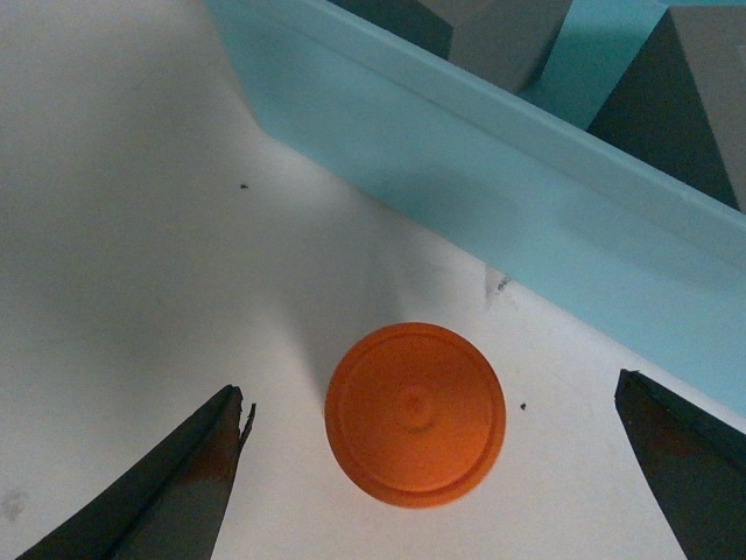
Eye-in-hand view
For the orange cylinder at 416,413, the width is 4.5cm.
